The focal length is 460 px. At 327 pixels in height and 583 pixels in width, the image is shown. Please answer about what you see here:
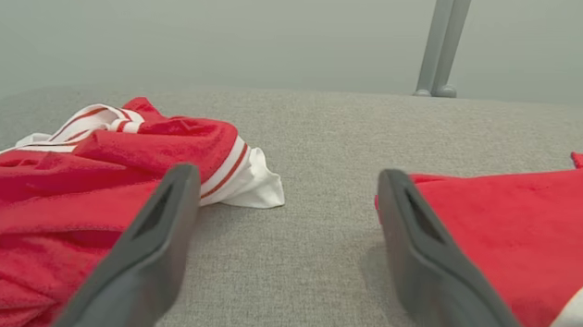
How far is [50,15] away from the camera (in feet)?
2.288

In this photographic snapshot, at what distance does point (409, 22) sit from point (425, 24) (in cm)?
2.7

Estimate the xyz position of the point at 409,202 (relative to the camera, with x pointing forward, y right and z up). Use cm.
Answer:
(9.3, 2.4, -0.8)

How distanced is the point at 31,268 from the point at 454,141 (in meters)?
0.336

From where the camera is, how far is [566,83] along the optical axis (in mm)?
835

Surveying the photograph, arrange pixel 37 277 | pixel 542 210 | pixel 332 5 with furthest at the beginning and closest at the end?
pixel 332 5
pixel 542 210
pixel 37 277

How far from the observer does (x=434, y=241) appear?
0.083m

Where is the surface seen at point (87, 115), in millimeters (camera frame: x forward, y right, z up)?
(315, -146, 34)

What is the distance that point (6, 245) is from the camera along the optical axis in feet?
0.715

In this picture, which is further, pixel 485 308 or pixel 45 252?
pixel 45 252

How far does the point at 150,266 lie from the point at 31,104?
44.0 centimetres

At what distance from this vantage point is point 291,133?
15.62 inches

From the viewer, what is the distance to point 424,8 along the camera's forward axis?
2.398 feet

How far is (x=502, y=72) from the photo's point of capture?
814mm

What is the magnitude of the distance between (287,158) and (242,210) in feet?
0.237

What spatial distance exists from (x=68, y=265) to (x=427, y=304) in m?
0.189

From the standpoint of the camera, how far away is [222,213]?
30.1 centimetres

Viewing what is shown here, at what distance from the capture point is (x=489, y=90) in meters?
0.834

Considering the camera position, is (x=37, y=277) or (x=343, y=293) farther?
(x=343, y=293)

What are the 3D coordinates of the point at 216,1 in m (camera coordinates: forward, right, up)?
(0.703, -0.119, 0.257)

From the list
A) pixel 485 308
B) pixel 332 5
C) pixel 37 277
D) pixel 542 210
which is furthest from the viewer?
pixel 332 5

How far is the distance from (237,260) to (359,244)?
0.078 meters
